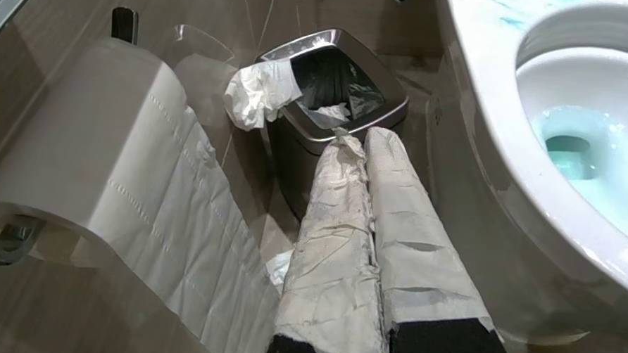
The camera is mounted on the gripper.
### camera distance: the spot at column 586, row 246 less than the paper roll at pixel column 77, row 137? (Y/N)
N

### Of the two, the spot at column 98, row 142 and the spot at column 33, row 287, which one is farther back?
The more distant is the spot at column 33, row 287.

### which is nearer, the spot at column 606, row 160 or the spot at column 257, row 32
That would be the spot at column 606, row 160.

### Given 700 mm, is the spot at column 86, row 284 nearer the camera than that? (Y/N)
Y

### Quick one: depth of the spot at column 4, row 194?
It's 181 mm away.

### I'm wondering how far the spot at column 98, row 142 is from the paper roll at pixel column 77, row 137.
9 mm

